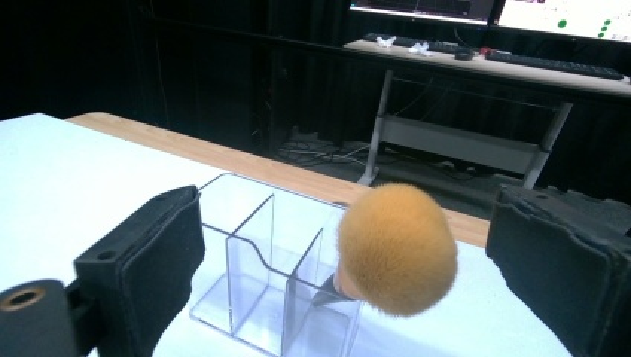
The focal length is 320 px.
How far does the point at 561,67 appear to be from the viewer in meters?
1.190

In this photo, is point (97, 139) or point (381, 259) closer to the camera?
point (381, 259)

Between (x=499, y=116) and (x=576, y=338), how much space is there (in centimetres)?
181.1

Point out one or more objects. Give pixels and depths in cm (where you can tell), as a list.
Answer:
- brush [396,249]: 9.9 cm
- organizer [268,264]

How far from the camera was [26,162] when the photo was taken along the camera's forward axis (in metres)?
0.417

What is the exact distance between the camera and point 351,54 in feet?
3.460

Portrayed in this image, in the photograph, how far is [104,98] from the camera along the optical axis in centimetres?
133.5

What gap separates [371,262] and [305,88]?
207.3 cm

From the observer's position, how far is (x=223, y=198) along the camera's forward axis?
0.822 feet

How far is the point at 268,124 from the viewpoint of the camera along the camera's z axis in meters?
1.758

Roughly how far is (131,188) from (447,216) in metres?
0.416

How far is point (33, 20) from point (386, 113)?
56.55 inches

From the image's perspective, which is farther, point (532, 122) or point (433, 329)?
point (532, 122)

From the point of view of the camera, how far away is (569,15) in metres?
1.246

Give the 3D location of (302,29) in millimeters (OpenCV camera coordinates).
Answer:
(-71, -880, 1901)

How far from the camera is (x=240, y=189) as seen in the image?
24.9 centimetres

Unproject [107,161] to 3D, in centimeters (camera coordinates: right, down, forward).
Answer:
(-28.6, -2.3, 44.4)

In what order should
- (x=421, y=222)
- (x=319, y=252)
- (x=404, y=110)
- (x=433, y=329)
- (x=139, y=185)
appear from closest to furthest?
1. (x=421, y=222)
2. (x=319, y=252)
3. (x=433, y=329)
4. (x=139, y=185)
5. (x=404, y=110)
